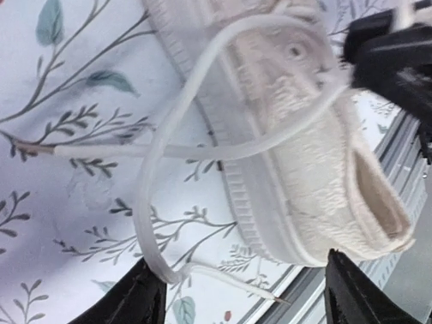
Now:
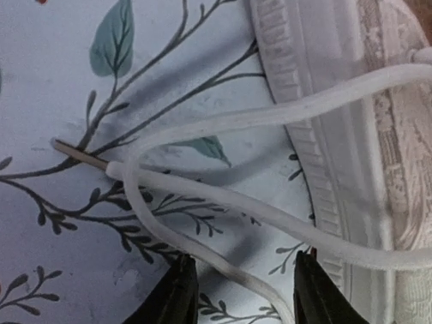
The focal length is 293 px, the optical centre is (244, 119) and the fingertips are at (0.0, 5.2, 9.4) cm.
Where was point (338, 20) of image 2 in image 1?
out of view
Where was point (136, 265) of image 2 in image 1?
[82, 178]
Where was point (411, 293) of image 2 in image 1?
[286, 165]
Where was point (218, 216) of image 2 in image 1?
[135, 134]
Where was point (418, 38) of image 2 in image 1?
out of view
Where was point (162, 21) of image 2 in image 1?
[81, 5]
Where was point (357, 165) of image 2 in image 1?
[216, 73]
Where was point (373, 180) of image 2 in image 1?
[228, 80]
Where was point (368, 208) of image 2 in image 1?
[234, 106]
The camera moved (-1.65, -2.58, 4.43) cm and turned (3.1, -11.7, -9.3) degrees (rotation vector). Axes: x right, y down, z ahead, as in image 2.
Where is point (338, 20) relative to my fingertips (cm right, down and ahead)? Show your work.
Match in image 1: out of view, so can't triangulate
Depth ≈ 7.4 cm
Right of the camera ≈ 2.6 cm
Down from the camera ≈ -2.7 cm
From the fingertips = (right, down, depth) - fingertips = (2.6, -2.7, 7.4) - (0.0, 5.2, 9.4) = (2.6, -7.9, -2.0) cm
If I closed now, would that point be between the fingertips? no
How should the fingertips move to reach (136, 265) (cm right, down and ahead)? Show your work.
Match in image 1: (82, 178)
Lens distortion: too large to triangulate
Depth ≈ 8.7 cm
Right of the camera ≈ -3.7 cm
Down from the camera ≈ 5.0 cm
From the fingertips = (right, down, depth) - fingertips = (-3.7, 5.0, 8.7) - (0.0, 5.2, 9.4) = (-3.7, -0.2, -0.7) cm
If I closed now, would that point be between the fingertips? maybe
